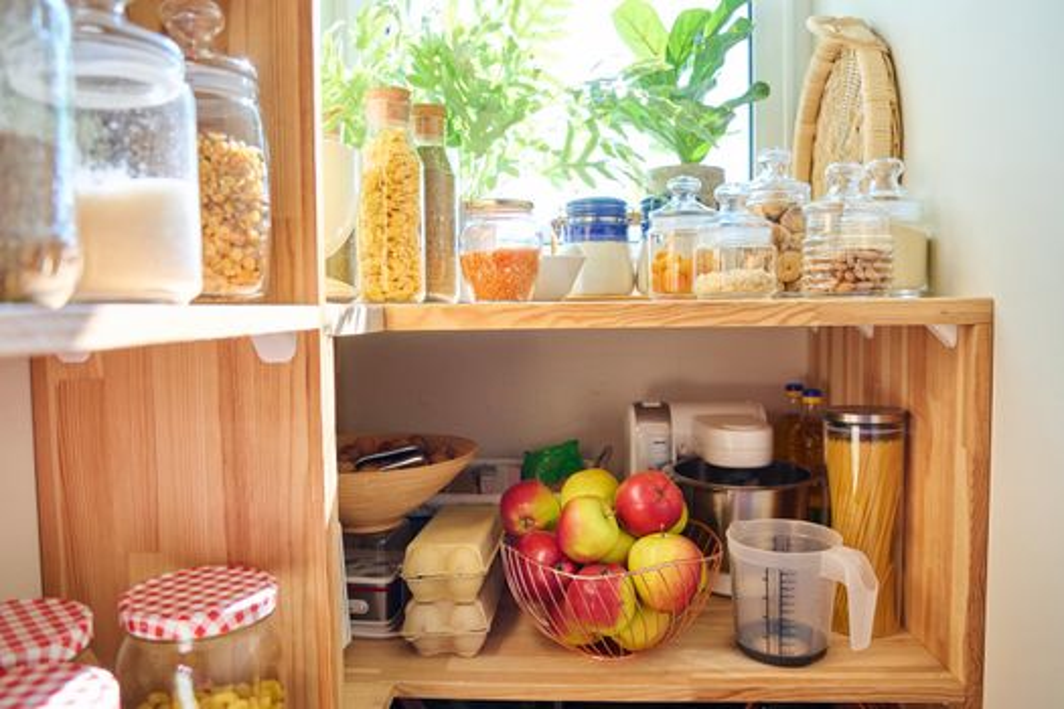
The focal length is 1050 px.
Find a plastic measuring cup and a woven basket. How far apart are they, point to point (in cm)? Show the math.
Plastic measuring cup: at (795, 590), depth: about 126.1 cm
Woven basket: at (846, 100), depth: about 154.1 cm
Gap in the image plane: about 67.4 cm
Depth gap = 154.1 - 126.1 = 28.0 cm
Total distance = sqrt(gap in the image plane^2 + depth gap^2) = sqrt(67.4^2 + 28.0^2) = 73.0 cm
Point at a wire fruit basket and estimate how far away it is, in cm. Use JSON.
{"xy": [615, 598], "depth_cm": 123.8}
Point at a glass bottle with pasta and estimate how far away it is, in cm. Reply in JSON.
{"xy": [390, 203], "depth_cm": 128.9}
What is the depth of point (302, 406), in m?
1.058
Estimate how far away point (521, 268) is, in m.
1.322
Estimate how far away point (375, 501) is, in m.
1.326
